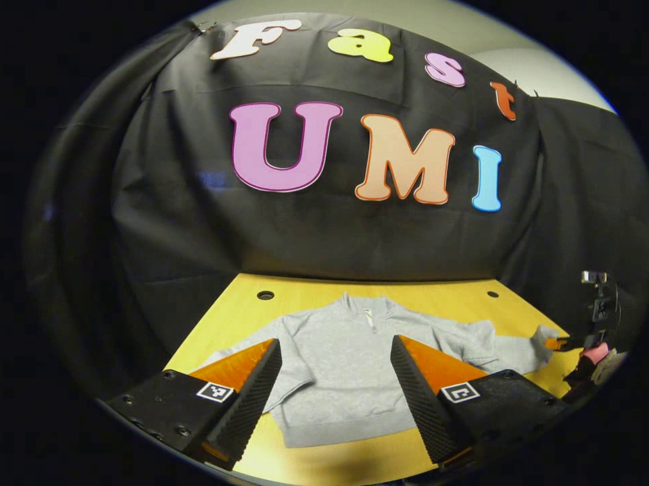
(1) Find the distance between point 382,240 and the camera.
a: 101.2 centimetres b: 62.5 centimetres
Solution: b
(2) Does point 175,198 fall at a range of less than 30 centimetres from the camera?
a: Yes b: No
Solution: b
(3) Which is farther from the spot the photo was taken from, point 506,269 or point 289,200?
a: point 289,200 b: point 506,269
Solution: b
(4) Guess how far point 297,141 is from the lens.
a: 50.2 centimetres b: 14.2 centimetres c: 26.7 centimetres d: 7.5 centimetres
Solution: a
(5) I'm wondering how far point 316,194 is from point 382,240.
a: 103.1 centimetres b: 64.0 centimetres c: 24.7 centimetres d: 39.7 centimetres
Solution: c
